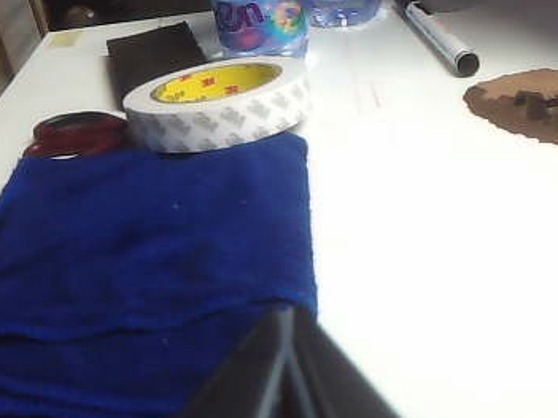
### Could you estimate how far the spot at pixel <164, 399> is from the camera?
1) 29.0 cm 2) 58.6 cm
1) 29.0 cm

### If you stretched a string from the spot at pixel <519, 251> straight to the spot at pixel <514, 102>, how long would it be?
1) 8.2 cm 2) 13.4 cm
2) 13.4 cm

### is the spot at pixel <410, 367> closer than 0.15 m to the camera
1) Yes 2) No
2) No

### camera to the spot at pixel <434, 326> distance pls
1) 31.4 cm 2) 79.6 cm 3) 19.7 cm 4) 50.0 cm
1) 31.4 cm

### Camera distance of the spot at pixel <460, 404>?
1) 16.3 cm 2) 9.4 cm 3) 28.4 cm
3) 28.4 cm

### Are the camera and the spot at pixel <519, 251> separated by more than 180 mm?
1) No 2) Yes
2) Yes

